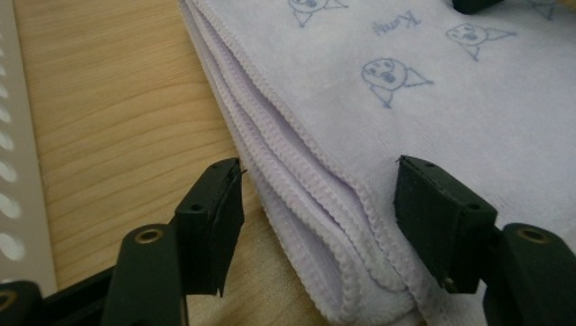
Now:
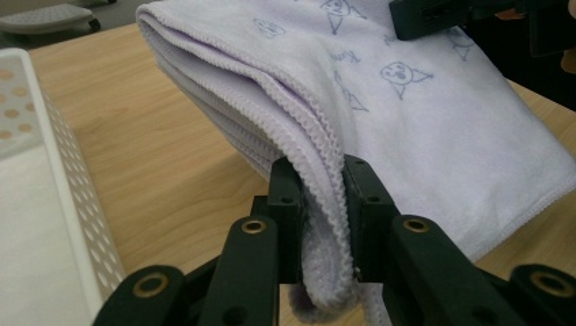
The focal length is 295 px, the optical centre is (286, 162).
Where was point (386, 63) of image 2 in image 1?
moved
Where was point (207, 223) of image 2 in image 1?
[181, 115]
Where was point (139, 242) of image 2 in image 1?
[74, 132]
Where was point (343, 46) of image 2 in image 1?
moved
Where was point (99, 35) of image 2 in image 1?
out of view
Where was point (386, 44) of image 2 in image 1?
moved
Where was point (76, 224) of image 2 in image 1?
out of view
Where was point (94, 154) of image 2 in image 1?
[32, 13]
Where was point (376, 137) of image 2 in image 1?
moved
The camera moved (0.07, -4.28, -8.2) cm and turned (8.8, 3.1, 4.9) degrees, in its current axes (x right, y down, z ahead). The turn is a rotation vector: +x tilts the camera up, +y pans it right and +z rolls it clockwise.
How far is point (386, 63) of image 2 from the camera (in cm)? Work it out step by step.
Match in image 1: it moved, so can't triangulate
Depth ≈ 16.8 cm
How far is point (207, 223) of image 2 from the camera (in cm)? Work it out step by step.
Match in image 1: (181, 115)
Lens distortion: small
Without the rotation = (181, 115) rotated by (-8.8, -3.1, -4.9) degrees = (162, 170)
Parallax in y = 170 - 223 = -53 px
Pixels from centre = 170 - 162 = 8 px
Depth = (focal length · move down - pixels from centre · move ahead) / parallax = (295 · (-4.28) - 8 · (-8.2)) / (-53) = (-1262.6 - (-65.6)) / (-53) = -1197 / (-53) = 22.6 cm
